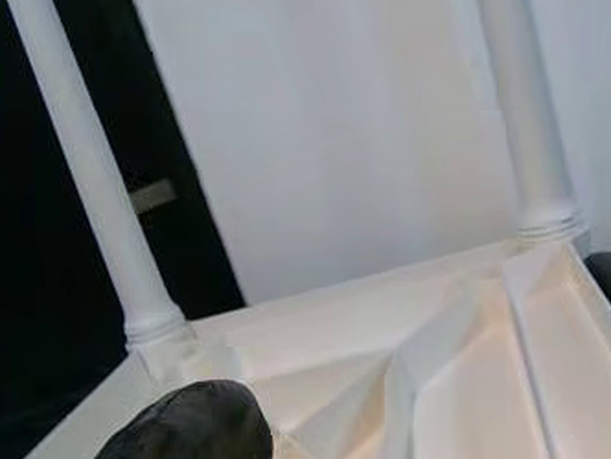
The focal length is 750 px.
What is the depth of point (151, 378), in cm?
55.2
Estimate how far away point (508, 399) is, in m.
0.39
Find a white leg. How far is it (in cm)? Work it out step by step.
Position in the image: (549, 214)
Endpoints: (491, 59), (540, 50)
Span in the image = √((540 − 491)² + (59 − 50)²) = 50 px
Actual span ≈ 3.4 cm
Depth = focal length × actual span / span in the image = 750 × 3.4 / 50 = 51.0 cm
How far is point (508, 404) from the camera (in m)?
0.38
